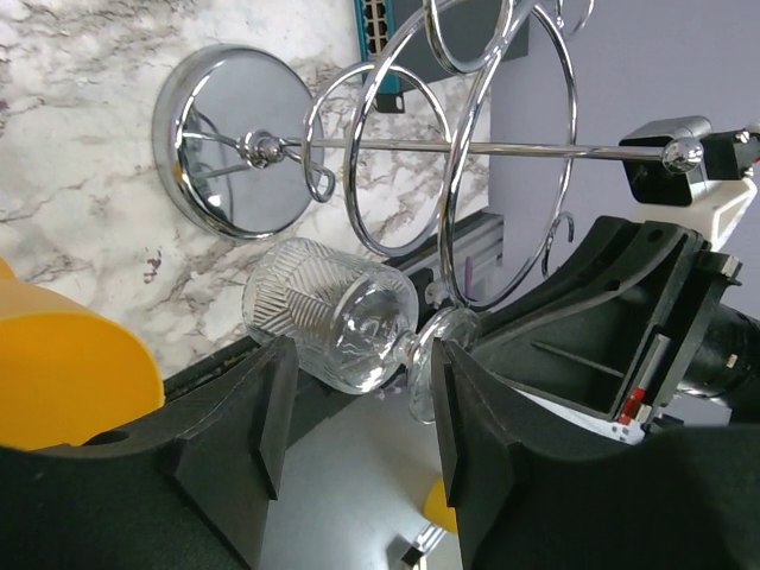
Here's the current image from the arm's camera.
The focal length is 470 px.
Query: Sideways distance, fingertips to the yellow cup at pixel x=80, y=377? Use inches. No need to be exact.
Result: left 4 inches
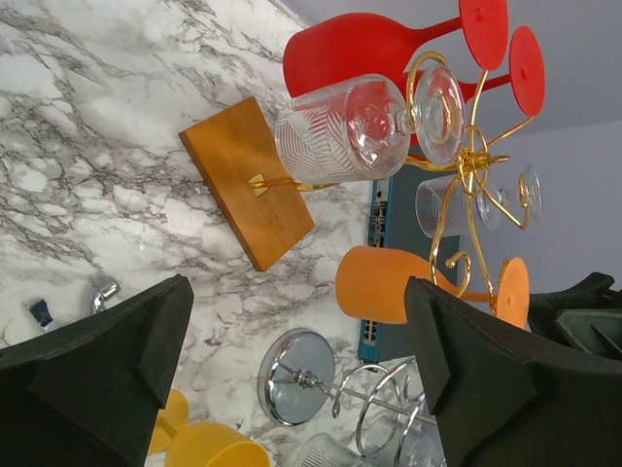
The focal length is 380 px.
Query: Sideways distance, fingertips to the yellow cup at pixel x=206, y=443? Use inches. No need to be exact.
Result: left 4 inches
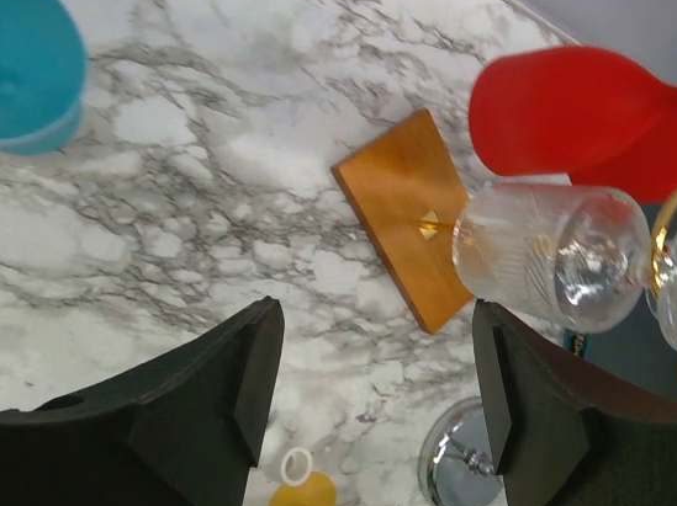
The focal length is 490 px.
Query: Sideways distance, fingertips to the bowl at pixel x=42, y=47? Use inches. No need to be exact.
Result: left 6 inches
